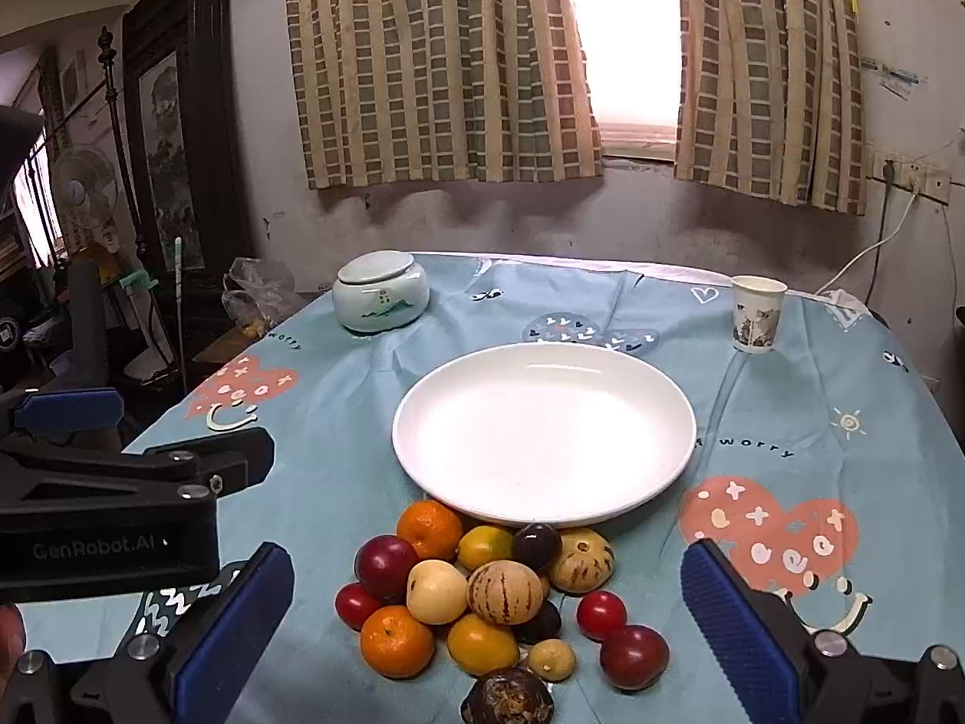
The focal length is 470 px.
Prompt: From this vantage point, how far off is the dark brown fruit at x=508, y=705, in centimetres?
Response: 21.1

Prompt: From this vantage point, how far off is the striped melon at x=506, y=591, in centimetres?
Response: 23.4

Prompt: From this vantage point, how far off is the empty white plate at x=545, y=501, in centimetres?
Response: 35.0

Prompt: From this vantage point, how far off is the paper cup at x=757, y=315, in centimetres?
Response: 47.3

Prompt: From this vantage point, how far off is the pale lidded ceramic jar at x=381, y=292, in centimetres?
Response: 58.2

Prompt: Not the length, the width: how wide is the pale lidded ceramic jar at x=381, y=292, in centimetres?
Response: 13.0

